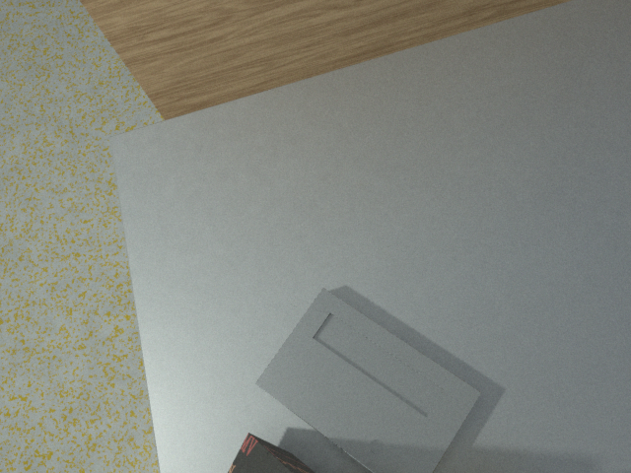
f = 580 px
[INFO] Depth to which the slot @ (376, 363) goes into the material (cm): 0.4 cm
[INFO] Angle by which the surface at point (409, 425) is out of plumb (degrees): 90 degrees
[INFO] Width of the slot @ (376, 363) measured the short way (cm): 2.6 cm
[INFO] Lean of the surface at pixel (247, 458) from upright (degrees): 36 degrees
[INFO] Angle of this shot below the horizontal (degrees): 69 degrees
